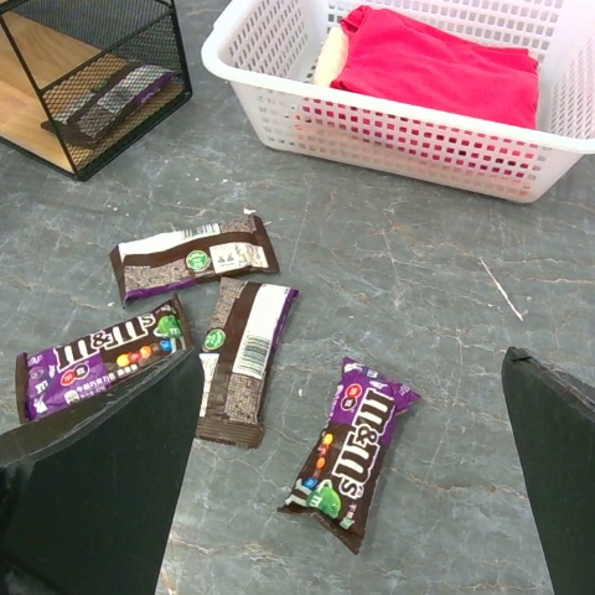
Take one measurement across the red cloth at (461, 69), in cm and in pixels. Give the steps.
Actual span ≈ 19.2 cm
Endpoints: (348, 46), (537, 85)
Apparent span = √((537 − 348)² + (85 − 46)²) = 193 px
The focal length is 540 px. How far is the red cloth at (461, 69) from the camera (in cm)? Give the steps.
Depth = focal length × actual span / apparent span = 540 × 19.2 / 193 = 53.7 cm
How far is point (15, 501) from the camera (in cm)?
6.8
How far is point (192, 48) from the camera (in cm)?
61.9
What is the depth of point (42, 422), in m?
0.092
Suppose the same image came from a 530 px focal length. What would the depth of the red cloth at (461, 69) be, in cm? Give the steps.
Depth = focal length × actual span / apparent span = 530 × 19.2 / 193 = 52.7 cm
